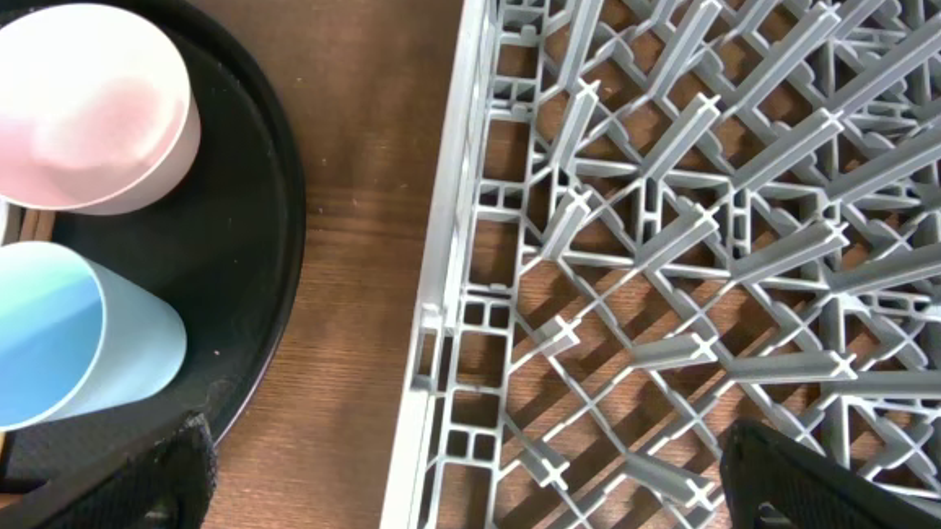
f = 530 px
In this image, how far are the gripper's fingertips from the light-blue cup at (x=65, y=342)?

268 mm

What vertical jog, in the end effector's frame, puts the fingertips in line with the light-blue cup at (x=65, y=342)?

Down by 84 mm

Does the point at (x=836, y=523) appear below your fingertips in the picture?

Yes

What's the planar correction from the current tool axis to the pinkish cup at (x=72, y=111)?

Left by 242 mm and up by 15 mm

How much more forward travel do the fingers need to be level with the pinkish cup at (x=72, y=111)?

256 mm

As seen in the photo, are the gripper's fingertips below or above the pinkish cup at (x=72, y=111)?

Below

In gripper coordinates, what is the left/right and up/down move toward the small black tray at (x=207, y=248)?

Left by 152 mm and down by 58 mm

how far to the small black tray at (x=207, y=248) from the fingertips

266 mm

